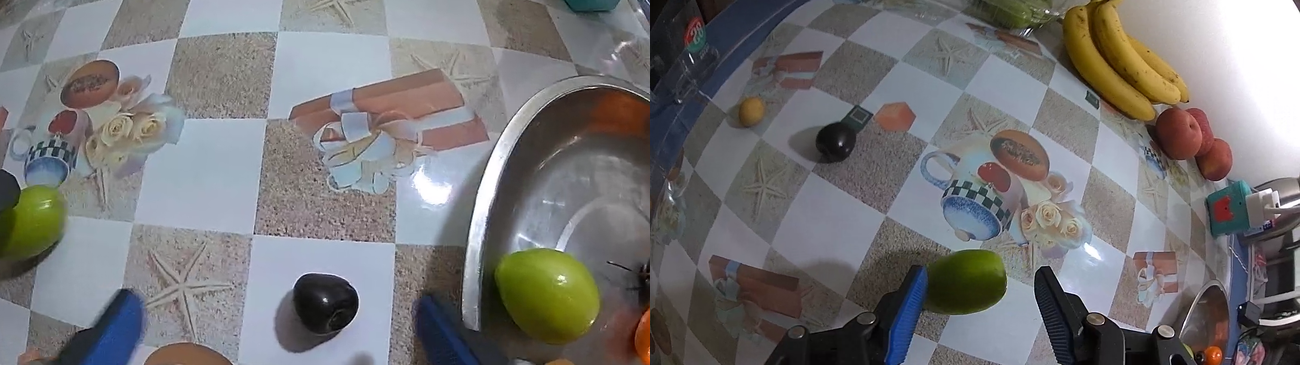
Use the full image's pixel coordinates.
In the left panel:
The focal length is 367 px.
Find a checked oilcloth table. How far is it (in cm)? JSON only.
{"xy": [231, 165], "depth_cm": 18.5}
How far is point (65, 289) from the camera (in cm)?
17.7
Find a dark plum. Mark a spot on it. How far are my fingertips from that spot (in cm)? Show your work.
Where the fingertips would meet: pixel (279, 294), depth ≈ 12.9 cm
Dark plum: pixel (325, 312), depth ≈ 13.6 cm
Forward = object depth - fingertip depth = 13.6 - 12.9 = 0.7 cm
Right of the fingertips ≈ 1.8 cm
Down from the fingertips ≈ 0.9 cm
Straight-line distance = √(forward² + right² + down²) = √(0.7² + 1.8² + 0.9²) = 2.1 cm
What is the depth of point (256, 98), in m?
0.20
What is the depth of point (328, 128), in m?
0.18
